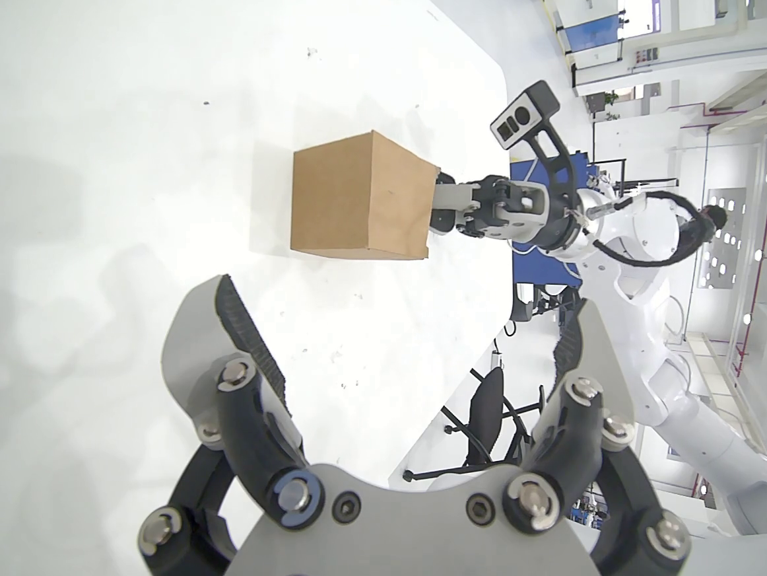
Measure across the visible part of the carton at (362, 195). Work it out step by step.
Actual size ~ 11.2 cm
Edge pixels: (292, 192), (431, 198)
Size in pixels = sqrt((431 - 292)**2 + (198 - 192)**2) = 139 px
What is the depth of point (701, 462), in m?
0.437
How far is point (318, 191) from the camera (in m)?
0.237
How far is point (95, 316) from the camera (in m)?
0.152
